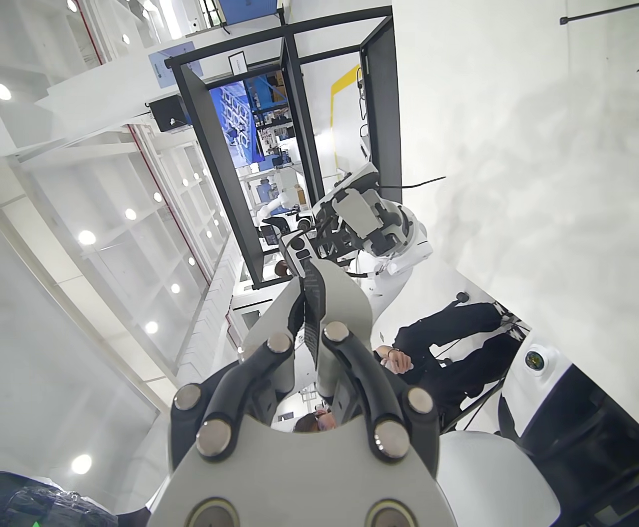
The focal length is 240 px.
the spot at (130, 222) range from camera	3.440 m
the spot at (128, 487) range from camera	2.561 m
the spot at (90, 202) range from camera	2.902 m
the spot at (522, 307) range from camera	0.299 m
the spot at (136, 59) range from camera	2.478 m
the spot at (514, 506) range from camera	0.301 m
